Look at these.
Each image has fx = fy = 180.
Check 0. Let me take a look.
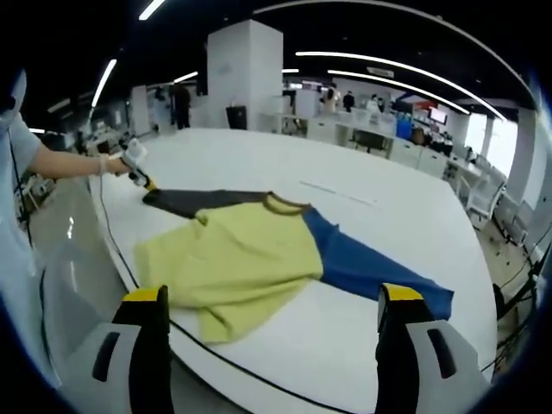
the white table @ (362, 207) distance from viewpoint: 49.5 centimeters
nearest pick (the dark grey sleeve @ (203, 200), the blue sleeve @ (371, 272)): the blue sleeve
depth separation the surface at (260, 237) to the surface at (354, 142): 267.5 centimeters
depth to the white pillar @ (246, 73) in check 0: 232.6 centimeters
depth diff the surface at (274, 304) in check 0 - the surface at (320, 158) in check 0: -57.0 centimeters
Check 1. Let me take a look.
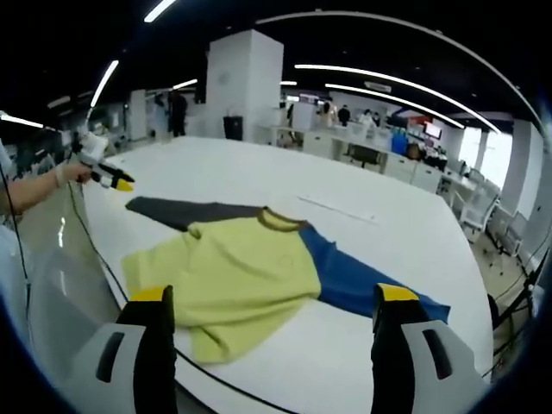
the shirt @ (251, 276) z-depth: 31.6 centimeters
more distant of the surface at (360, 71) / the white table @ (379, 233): the surface at (360, 71)
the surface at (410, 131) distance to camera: 401.4 centimeters
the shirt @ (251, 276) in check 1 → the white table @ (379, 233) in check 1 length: 37.6 centimeters
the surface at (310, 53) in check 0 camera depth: 369.4 centimeters
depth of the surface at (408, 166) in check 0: 179.4 centimeters
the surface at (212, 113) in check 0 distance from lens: 300.1 centimeters
